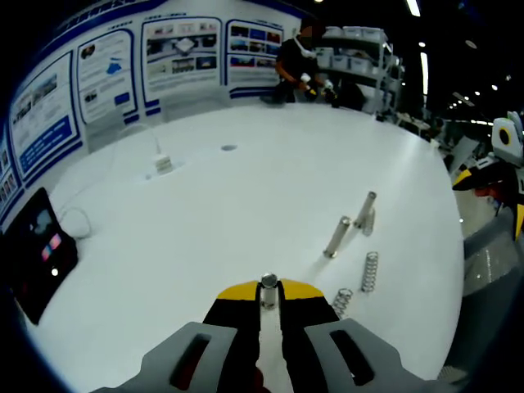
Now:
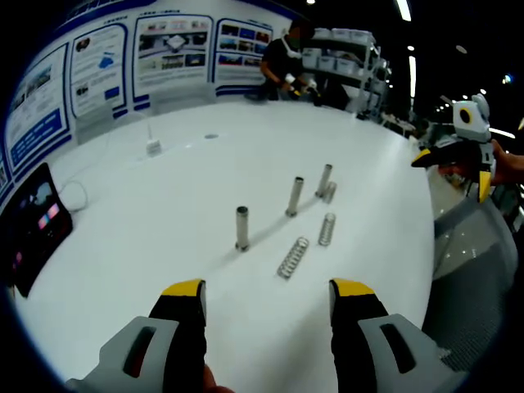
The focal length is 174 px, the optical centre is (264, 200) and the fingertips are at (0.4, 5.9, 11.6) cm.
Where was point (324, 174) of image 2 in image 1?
[366, 204]
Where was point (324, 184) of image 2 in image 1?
[364, 214]
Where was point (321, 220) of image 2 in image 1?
[362, 260]
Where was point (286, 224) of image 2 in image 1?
[326, 268]
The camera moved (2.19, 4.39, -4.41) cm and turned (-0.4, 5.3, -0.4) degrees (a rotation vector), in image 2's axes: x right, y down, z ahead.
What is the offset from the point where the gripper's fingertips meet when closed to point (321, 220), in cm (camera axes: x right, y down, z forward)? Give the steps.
Same point in image 1: (362, 260)
Lens distortion: too large to triangulate
Estimated depth ≈ 23.9 cm
Right of the camera ≈ 8.1 cm
Down from the camera ≈ 2.8 cm
Offset = (right, down, depth) − fingertips = (8.1, 2.8, 23.9) − (0.4, 5.9, 11.6) = (7.7, -3.1, 12.3) cm
Between the fingers? no
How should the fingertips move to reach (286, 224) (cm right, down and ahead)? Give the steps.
Same point in image 1: (326, 268)
Lens distortion: too large to triangulate
Estimated depth ≈ 22.8 cm
Right of the camera = (x − centre x) × depth / focal length = (286 − 264) × 22.8 / 174 = 2.9 cm
Down from the camera = (y − centre y) × depth / focal length = (224 − 200) × 22.8 / 174 = 3.1 cm
Offset = (right, down, depth) − fingertips = (2.9, 3.1, 22.8) − (0.4, 5.9, 11.6) = (2.5, -2.8, 11.2) cm
Between the fingers? no
